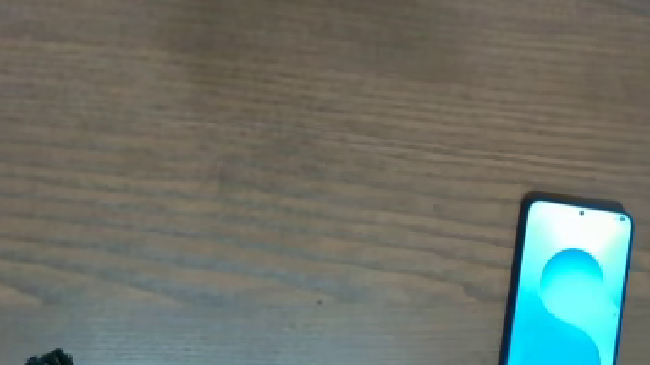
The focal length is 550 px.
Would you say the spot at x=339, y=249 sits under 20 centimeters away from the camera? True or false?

False.

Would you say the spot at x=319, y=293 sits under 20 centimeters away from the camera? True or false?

False.

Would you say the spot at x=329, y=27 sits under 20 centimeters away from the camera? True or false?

False.

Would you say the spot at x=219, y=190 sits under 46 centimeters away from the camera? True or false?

True.

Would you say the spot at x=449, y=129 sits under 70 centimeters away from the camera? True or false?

True.

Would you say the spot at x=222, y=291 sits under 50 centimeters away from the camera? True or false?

True.

